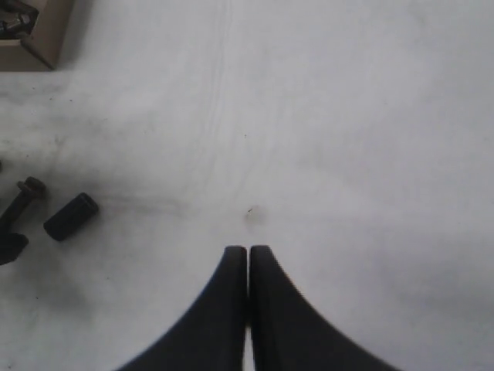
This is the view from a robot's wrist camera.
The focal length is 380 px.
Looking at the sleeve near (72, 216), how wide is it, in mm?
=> 19 mm
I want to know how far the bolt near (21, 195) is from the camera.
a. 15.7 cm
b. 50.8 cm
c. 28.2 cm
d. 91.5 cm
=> c
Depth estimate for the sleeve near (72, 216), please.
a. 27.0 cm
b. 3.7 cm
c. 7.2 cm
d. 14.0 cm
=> a
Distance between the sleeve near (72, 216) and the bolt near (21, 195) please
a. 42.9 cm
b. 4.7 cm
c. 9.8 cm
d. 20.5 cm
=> b
